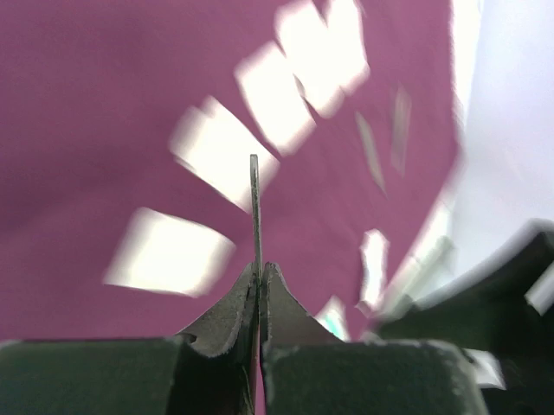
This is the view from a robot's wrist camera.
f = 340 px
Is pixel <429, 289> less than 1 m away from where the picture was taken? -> yes
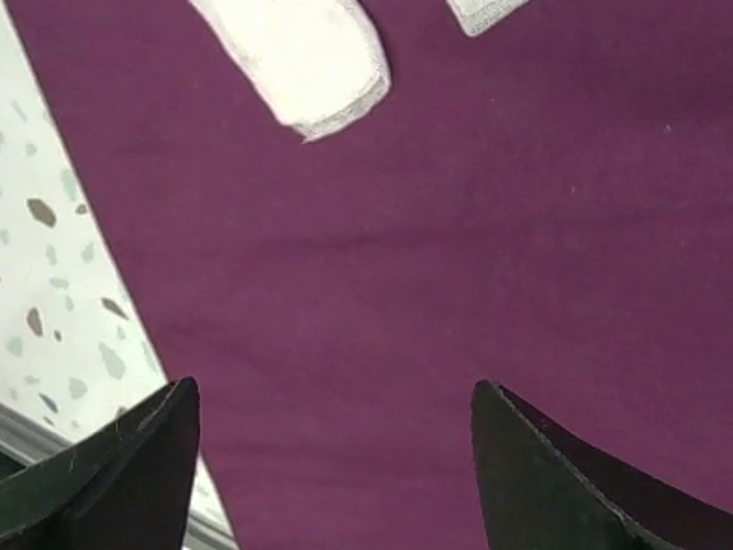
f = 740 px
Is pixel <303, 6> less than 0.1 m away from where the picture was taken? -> no
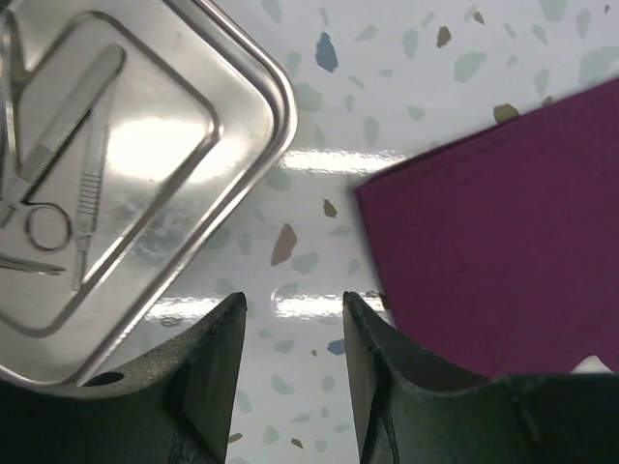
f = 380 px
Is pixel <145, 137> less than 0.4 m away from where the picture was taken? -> yes
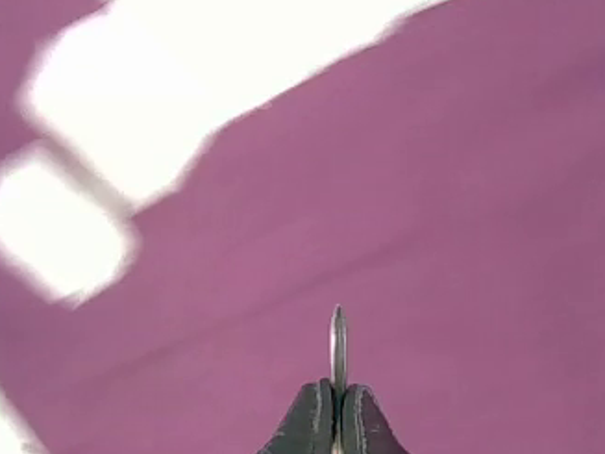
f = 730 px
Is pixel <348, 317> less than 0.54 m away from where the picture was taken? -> yes
